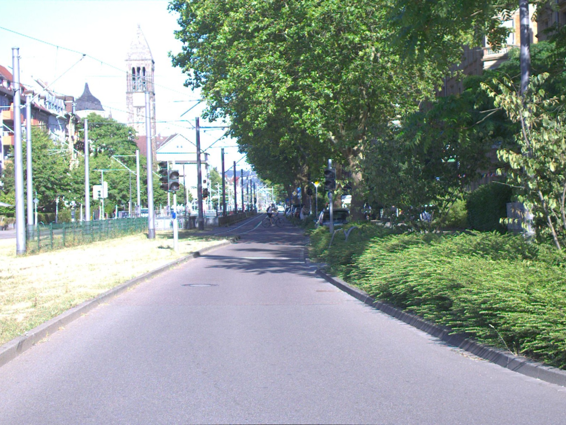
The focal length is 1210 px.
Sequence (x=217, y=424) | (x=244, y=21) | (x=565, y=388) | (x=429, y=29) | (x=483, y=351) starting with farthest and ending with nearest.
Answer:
(x=244, y=21) → (x=429, y=29) → (x=483, y=351) → (x=565, y=388) → (x=217, y=424)

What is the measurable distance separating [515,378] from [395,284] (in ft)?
24.4

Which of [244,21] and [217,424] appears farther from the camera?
[244,21]

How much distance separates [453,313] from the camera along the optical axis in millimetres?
15127

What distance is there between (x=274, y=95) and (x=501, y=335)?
31984 mm

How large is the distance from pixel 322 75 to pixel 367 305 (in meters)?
24.9

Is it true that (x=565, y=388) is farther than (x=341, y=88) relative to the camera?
No

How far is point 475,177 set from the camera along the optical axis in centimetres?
2559

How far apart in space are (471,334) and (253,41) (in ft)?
113

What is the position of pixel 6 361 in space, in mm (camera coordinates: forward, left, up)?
(11566, 2642, -1414)

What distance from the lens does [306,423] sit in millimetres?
8752

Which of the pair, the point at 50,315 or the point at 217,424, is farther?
the point at 50,315

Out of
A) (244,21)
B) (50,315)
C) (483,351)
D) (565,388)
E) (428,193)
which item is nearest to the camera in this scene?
(565,388)

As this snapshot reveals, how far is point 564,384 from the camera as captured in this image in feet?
33.8

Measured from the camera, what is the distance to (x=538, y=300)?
39.2ft

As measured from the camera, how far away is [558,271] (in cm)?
1318

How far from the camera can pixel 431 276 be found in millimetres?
16363

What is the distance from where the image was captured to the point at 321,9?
40.4 m

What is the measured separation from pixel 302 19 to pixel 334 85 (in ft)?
11.4

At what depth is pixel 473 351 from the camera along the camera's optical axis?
515 inches

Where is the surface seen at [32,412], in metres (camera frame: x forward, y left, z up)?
(9.32, 1.93, -1.52)

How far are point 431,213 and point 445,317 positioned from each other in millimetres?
9653

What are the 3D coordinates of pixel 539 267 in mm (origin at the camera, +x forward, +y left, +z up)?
(13915, -2939, -624)
